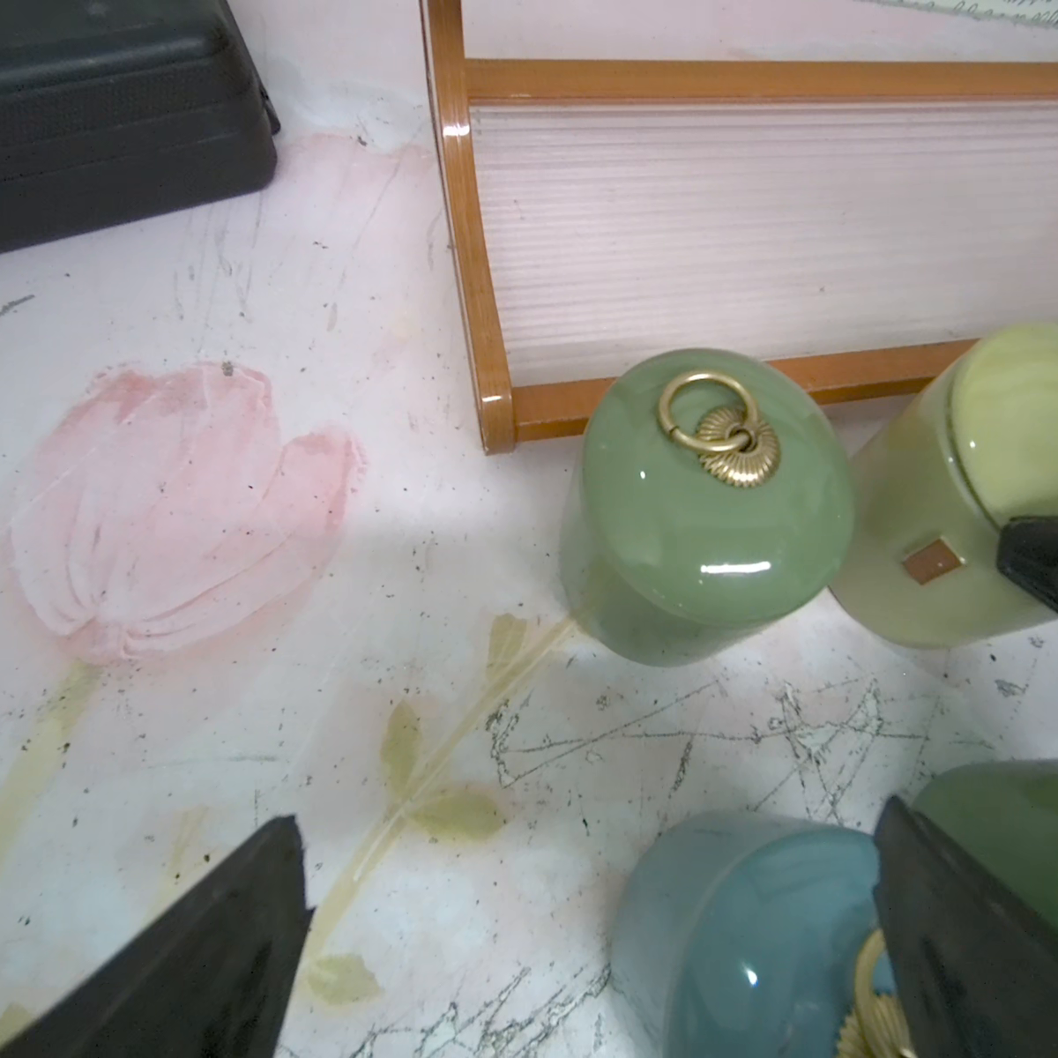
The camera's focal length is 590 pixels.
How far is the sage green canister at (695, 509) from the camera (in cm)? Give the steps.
Actual size ~ 7.1 cm
Opposite edges: (575, 480), (846, 547)
Size in the image = sqrt((846 - 575)**2 + (547 - 480)**2) = 279 px
Distance from the camera = focal length * actual size / size in the image = 590 * 7.1 / 279 = 15.0 cm
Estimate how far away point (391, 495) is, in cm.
22.0
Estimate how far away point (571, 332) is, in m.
0.255
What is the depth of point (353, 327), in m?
0.243
